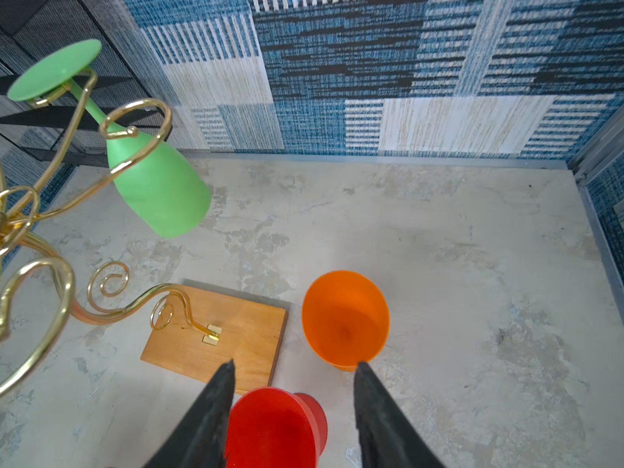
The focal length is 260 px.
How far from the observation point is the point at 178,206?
279mm

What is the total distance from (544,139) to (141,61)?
0.760m

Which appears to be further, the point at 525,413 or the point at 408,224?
the point at 408,224

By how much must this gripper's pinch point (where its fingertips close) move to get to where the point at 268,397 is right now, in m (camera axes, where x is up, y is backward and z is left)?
(-0.097, -0.157, 0.035)

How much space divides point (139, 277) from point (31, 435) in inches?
10.31

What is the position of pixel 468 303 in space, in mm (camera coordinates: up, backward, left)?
(-95, -404, -228)

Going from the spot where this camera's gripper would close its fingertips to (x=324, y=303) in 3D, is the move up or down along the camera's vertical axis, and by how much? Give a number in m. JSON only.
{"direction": "down", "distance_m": 0.024}

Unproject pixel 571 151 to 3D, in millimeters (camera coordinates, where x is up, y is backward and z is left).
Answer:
(138, -504, -461)

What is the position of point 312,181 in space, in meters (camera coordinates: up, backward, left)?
(0.103, -0.547, 0.002)

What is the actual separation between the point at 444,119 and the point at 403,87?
0.324ft

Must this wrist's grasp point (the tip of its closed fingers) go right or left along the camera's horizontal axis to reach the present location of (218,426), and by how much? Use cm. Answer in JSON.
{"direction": "left", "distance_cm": 1.9}

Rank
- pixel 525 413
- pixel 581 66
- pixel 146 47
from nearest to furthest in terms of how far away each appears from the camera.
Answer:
pixel 525 413 → pixel 581 66 → pixel 146 47

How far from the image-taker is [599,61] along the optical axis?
0.388 meters

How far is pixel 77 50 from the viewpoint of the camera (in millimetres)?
197

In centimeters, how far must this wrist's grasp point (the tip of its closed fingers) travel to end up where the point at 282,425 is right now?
26.0

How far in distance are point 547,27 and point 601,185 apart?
0.286 metres

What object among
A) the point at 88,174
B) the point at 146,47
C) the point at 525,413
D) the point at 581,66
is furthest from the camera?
the point at 88,174

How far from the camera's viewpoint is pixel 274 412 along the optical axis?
28.6cm

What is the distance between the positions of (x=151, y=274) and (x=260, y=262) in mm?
218

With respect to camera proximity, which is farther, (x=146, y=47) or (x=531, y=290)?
(x=146, y=47)

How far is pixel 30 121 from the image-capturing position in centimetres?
48.4

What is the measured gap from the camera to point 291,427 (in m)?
0.308

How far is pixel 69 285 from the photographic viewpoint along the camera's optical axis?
98 mm

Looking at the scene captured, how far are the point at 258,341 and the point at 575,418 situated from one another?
39.5 centimetres

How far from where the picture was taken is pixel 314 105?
513mm

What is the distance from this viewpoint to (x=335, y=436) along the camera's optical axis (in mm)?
345

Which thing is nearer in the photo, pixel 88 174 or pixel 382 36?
pixel 382 36
